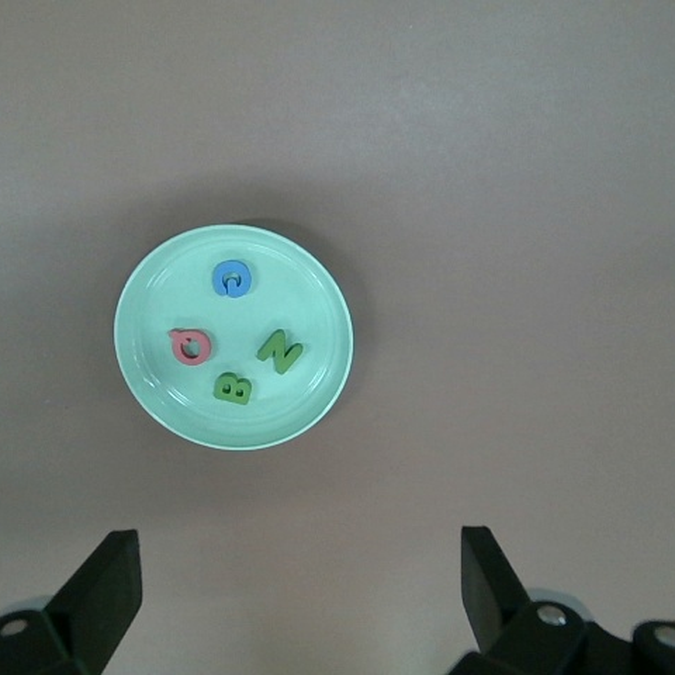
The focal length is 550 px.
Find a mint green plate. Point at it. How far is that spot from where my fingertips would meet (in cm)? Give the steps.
Where the fingertips would meet: pixel (300, 537), depth ≈ 16.4 cm
Mint green plate: pixel (294, 296), depth ≈ 46.4 cm
Ahead = object depth - fingertip depth = 46.4 - 16.4 = 30.0 cm
Right of the fingertips ≈ -2.5 cm
Down from the fingertips ≈ -9.7 cm
Distance = √(ahead² + right² + down²) = √(30.0² + (-2.5)² + (-9.7)²) = 31.6 cm
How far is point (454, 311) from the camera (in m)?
0.477
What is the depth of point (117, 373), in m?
0.488
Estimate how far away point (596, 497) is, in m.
0.537
